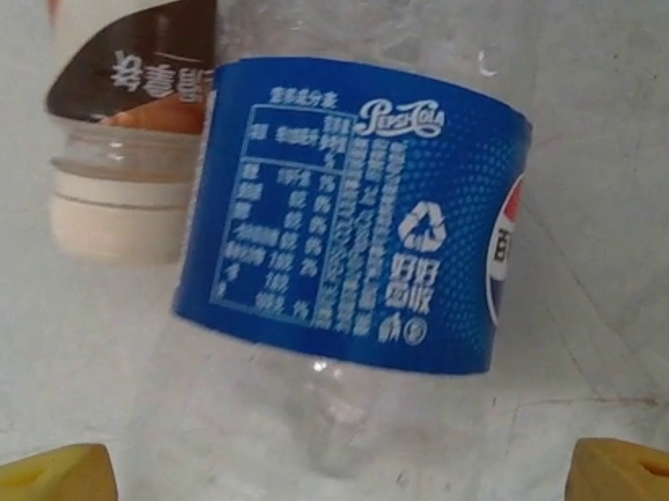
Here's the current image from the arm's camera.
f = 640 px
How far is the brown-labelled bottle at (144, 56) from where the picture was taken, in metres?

0.120 metres

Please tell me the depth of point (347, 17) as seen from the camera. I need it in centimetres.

9.2 centimetres

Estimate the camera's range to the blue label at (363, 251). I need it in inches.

3.5 inches

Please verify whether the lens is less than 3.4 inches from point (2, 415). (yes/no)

No

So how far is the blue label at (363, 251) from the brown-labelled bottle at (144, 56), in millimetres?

63 millimetres

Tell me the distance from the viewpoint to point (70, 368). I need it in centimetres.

16.5 centimetres

